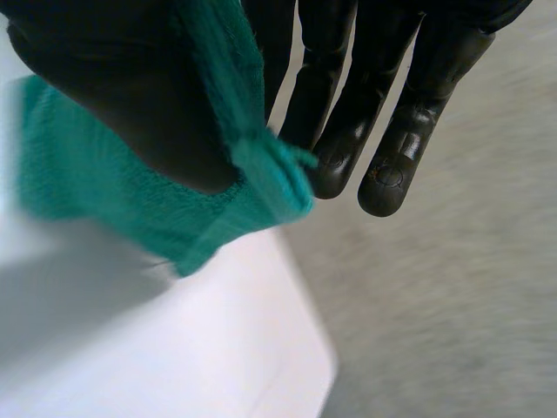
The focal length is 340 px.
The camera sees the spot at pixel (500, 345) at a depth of 63.3 cm.
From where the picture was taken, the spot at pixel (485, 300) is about 63.2 cm away.
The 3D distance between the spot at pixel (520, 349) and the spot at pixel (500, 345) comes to 3.1 cm.
